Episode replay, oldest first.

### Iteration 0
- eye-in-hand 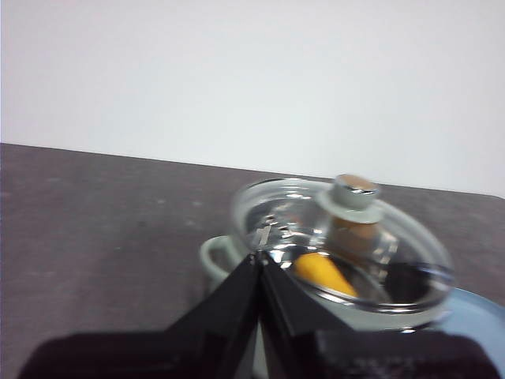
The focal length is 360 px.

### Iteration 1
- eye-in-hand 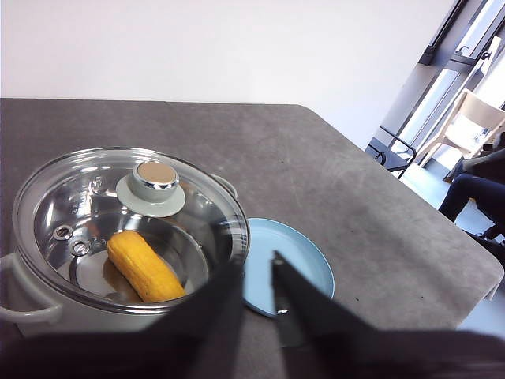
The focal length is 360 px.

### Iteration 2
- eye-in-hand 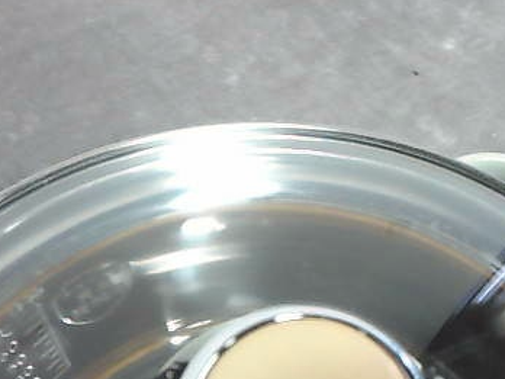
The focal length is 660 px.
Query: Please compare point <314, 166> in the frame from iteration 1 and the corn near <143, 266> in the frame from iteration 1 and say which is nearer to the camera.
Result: The corn near <143, 266> in the frame from iteration 1

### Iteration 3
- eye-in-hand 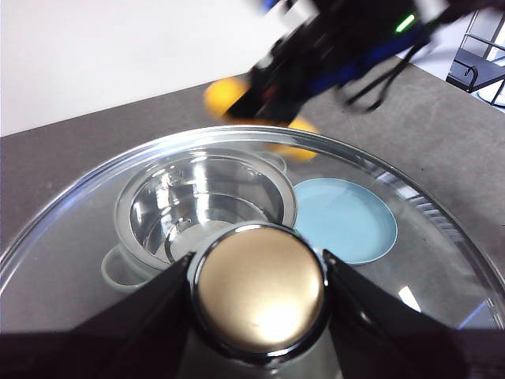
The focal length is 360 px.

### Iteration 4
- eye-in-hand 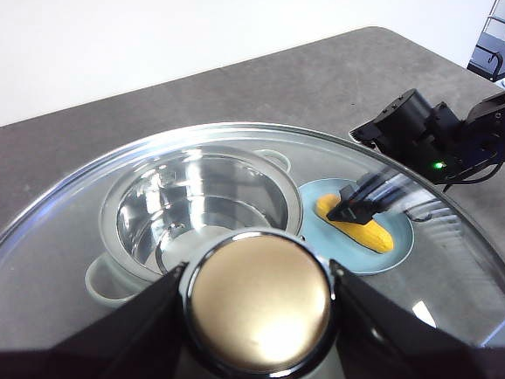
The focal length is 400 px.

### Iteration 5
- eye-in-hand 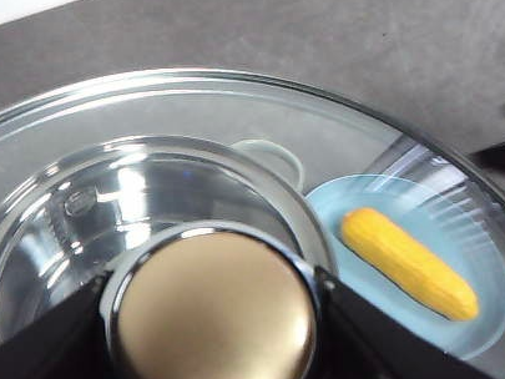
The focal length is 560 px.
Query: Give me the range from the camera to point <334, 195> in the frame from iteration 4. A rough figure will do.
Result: 63 cm
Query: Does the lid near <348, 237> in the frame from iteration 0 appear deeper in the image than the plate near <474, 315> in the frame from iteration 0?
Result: No
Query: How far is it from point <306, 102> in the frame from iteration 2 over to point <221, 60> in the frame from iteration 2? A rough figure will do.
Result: 7 cm
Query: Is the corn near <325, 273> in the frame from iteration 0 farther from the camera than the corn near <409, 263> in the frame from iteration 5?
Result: No
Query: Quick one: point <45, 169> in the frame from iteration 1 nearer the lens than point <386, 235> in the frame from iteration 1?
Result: Yes
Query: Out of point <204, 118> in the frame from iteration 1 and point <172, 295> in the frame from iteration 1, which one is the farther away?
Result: Point <204, 118> in the frame from iteration 1
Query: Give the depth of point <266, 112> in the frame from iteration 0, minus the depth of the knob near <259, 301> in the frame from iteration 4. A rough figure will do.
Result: 74 cm
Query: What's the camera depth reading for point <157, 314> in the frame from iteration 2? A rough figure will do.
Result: 20 cm
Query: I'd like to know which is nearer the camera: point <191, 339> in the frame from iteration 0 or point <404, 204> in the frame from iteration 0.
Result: Point <191, 339> in the frame from iteration 0
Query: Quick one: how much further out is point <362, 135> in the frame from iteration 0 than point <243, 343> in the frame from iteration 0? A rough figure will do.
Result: 83 cm
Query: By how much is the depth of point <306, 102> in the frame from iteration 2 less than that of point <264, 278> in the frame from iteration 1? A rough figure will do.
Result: 13 cm
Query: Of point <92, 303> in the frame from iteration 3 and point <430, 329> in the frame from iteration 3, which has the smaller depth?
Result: Point <430, 329> in the frame from iteration 3
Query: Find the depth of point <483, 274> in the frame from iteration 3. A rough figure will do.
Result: 18 cm
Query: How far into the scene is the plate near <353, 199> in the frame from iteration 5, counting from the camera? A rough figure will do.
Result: 58 cm
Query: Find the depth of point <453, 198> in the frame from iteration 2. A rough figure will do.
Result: 20 cm
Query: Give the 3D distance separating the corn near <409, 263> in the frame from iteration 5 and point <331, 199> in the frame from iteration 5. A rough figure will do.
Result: 10 cm
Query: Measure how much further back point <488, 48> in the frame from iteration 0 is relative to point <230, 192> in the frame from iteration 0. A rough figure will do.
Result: 14 cm
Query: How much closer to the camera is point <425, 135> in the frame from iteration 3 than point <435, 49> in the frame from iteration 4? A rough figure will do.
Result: 64 cm
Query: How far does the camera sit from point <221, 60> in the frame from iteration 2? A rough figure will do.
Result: 45 cm
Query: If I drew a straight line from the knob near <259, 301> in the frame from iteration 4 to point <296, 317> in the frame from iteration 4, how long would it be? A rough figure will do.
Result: 1 cm
